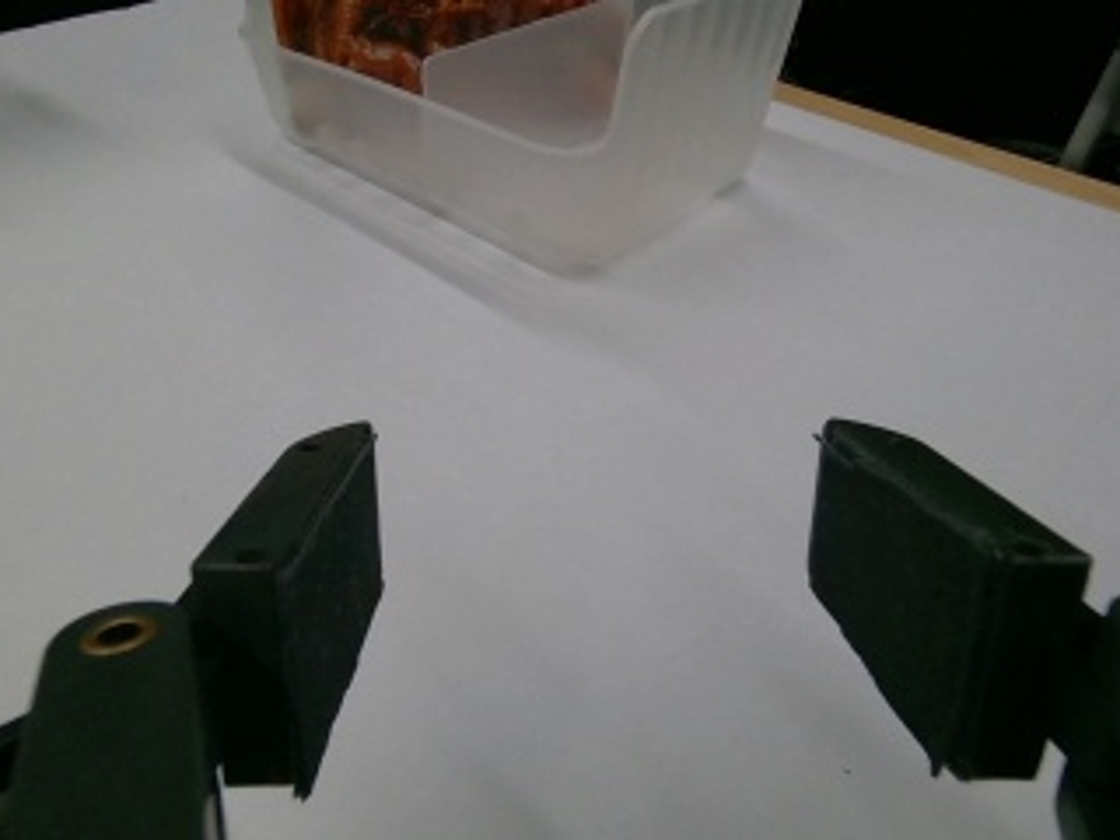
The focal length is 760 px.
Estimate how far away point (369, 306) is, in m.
0.280
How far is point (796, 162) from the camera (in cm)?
36.1
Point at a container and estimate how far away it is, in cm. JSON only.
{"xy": [628, 89], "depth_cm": 23.8}
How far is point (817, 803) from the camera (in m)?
0.153
